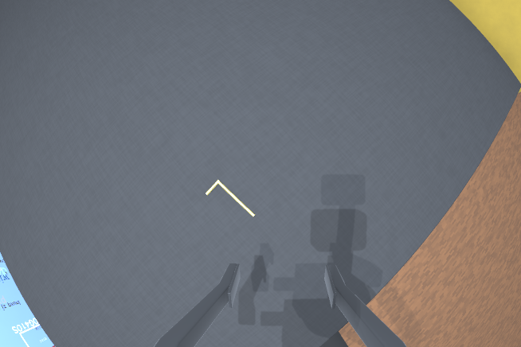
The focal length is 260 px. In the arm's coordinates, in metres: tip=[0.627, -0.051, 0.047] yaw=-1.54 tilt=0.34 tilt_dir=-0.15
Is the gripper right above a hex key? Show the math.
Hex key: at (231, 194)
Going straight down, the gripper lands at: (277, 253)
Offset right in the picture ≈ -0.049 m
Offset up in the picture ≈ 0.062 m
Picture right, in the arm's axes = (cos(yaw), sin(yaw)) = (cos(-1.54), sin(-1.54)) = (0.031, -1.000)
Picture up, in the arm's axes = (-sin(yaw), cos(yaw)) = (1.000, 0.031)
Move = offset right × picture right + offset up × picture up = -0.049 × (0.031, -1.000) + 0.062 × (1.000, 0.031) = (0.060, 0.051) m
Target = tip + move = (0.627, -0.051) + (0.060, 0.051) = (0.687, 0.000) m
Distance to move = √(0.060² + 0.051²) = 0.079 m
Lined up (within 0.02 m)? 0.079 ≥ 0.02, so no
